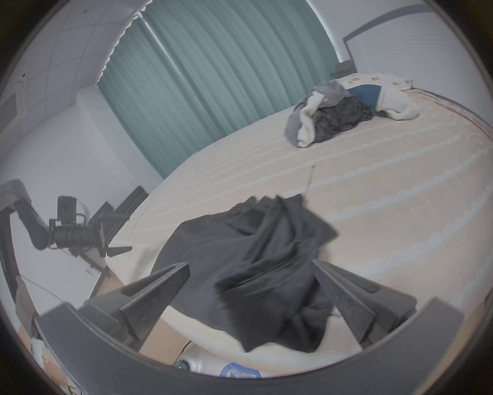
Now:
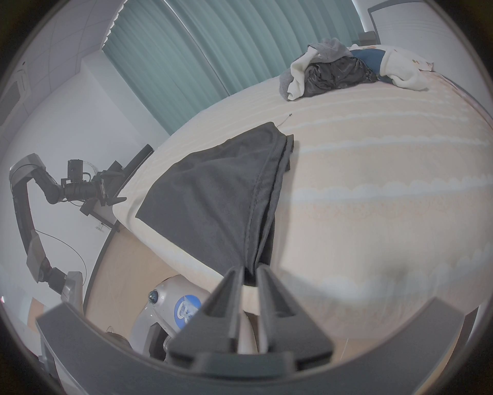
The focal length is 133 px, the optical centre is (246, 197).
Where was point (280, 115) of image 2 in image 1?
[301, 165]
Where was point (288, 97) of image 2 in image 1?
[298, 144]
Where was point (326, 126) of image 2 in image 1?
[359, 180]
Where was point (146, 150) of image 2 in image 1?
[138, 191]
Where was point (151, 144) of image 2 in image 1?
[143, 186]
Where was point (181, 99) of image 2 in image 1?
[173, 141]
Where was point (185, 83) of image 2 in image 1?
[177, 126]
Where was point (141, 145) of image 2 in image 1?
[133, 186]
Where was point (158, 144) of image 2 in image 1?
[152, 187]
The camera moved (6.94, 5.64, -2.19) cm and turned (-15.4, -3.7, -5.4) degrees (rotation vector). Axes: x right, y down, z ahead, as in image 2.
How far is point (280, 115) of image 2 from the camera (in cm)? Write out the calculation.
Same point in image 1: (301, 165)
Lens distortion: too large to triangulate
Depth ~ 26.2 cm
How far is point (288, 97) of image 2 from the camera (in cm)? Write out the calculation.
Same point in image 1: (298, 144)
Lens distortion: too large to triangulate
Depth ~ 30.0 cm
